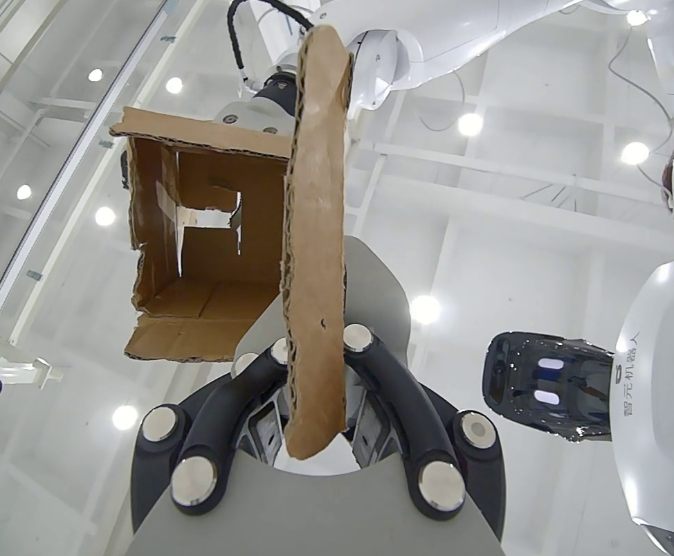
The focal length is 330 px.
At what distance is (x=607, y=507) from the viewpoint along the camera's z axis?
2.977 meters

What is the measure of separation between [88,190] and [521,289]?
4836mm

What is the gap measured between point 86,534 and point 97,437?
1043 mm

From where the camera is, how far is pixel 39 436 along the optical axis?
382.6 centimetres

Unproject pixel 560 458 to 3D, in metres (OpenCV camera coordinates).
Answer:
(2.069, 1.689, 3.117)

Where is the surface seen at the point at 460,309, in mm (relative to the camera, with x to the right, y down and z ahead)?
(1265, 342, 3574)

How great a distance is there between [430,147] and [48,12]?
543.5 centimetres

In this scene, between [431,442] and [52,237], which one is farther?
[52,237]

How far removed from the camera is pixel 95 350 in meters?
3.919

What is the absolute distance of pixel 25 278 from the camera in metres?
3.517

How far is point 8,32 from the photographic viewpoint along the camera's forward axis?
3.692 metres

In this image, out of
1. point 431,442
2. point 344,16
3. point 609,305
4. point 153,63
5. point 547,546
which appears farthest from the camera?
point 153,63

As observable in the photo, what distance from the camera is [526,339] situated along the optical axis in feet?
1.776

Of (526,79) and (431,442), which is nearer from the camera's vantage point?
(431,442)

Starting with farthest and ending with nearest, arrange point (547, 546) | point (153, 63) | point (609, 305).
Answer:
1. point (153, 63)
2. point (609, 305)
3. point (547, 546)

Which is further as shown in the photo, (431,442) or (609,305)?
(609,305)

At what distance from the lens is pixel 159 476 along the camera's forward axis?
7.5 cm

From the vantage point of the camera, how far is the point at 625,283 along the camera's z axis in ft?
11.201

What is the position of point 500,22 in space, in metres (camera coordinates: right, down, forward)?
(0.142, -0.223, 0.267)

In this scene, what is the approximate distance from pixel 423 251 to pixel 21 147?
18.028ft

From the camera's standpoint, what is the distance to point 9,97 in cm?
389.8

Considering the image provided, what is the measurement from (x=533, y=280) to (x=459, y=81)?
97.45 inches

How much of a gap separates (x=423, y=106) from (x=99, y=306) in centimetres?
468.9
